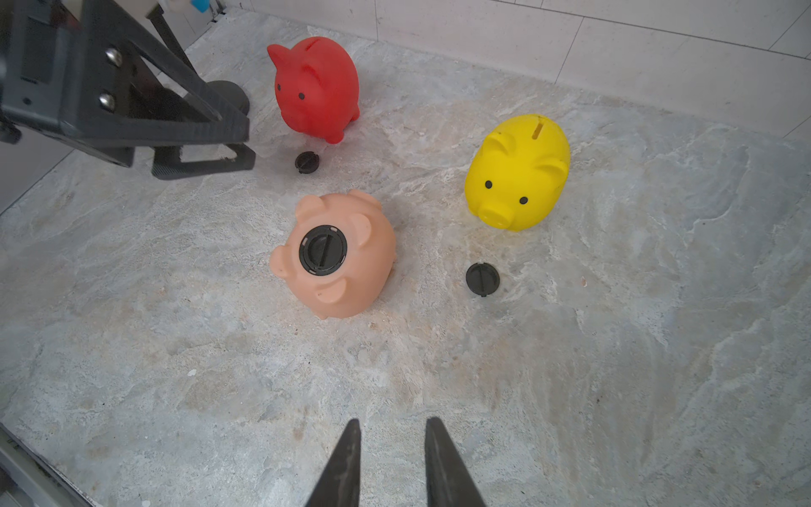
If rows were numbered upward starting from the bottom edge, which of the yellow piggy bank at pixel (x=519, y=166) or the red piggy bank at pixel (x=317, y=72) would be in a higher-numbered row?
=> The red piggy bank
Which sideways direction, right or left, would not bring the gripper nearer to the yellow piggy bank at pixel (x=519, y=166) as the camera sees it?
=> Left
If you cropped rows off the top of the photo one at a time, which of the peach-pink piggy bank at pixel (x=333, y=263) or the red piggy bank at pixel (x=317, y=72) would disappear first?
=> The red piggy bank
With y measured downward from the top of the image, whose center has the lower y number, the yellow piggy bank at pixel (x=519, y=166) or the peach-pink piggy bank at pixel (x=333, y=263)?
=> The yellow piggy bank
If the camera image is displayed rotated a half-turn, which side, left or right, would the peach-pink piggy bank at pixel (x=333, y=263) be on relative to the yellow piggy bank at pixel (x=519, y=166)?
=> Right
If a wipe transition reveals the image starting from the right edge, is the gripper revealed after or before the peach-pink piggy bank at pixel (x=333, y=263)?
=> Before
